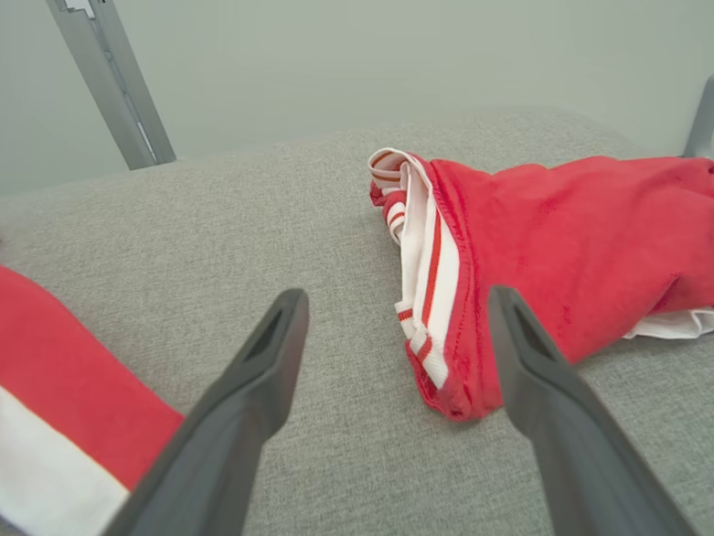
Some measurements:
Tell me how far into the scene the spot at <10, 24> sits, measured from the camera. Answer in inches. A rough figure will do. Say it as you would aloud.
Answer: Twenty-three inches.
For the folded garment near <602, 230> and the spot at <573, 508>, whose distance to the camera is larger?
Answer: The folded garment near <602, 230>.
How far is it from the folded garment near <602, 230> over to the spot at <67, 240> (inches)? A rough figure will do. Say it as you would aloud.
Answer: Thirteen inches.
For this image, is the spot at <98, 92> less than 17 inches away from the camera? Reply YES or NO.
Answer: NO.
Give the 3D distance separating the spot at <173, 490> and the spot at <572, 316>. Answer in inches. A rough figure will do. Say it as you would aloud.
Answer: Six inches.
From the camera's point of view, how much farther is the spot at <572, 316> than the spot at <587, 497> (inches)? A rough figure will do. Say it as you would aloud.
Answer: Five inches.
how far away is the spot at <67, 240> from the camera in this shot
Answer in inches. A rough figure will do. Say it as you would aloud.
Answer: Twelve inches.
